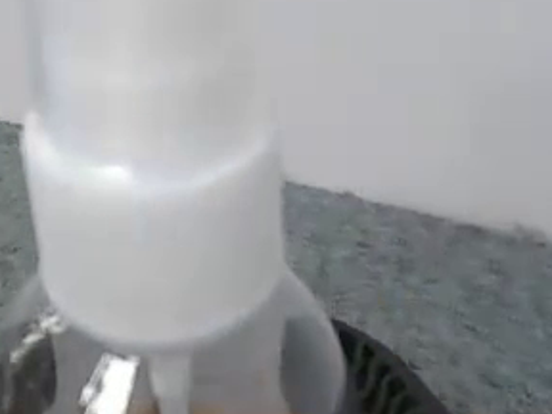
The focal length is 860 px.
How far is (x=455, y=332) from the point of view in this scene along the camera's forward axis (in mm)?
389

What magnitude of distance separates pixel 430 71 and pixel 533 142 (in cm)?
5.9

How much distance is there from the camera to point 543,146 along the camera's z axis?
0.41 m

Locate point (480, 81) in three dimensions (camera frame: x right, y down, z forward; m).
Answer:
(0.092, -0.057, 0.397)

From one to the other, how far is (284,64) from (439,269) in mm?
122

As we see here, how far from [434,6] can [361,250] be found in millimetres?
118

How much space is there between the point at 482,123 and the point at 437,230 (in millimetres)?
55

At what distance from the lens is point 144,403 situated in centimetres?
10.0

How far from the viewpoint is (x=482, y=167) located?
427 millimetres

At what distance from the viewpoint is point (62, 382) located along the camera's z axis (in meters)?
0.10

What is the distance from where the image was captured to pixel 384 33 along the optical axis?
1.287ft

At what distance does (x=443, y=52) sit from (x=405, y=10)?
0.088ft

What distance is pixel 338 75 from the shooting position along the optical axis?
1.361ft

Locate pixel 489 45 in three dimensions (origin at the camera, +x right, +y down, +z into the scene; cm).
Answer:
(9.3, -7.1, 38.2)

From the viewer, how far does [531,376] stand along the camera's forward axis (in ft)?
1.22

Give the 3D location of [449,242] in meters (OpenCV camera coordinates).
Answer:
(0.082, 0.017, 0.420)

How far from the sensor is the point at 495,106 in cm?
40.4
